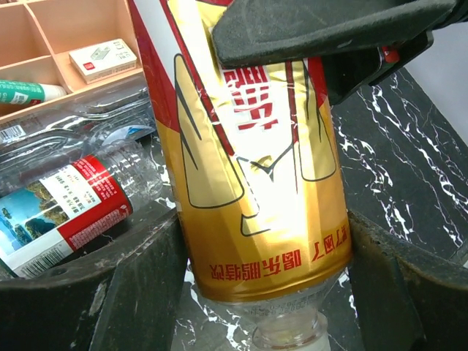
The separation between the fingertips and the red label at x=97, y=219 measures 16.6cm.
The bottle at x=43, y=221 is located 17.6cm from the end effector's fingertips.
